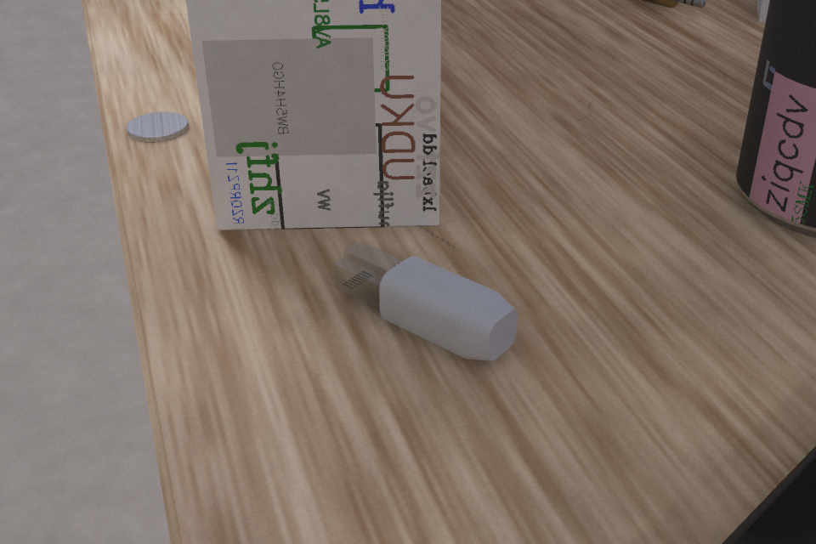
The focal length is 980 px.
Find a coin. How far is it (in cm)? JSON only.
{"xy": [157, 127], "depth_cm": 31.4}
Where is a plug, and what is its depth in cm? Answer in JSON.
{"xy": [429, 302], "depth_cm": 21.2}
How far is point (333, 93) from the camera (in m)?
0.241
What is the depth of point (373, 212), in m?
0.260
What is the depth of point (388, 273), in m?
0.220
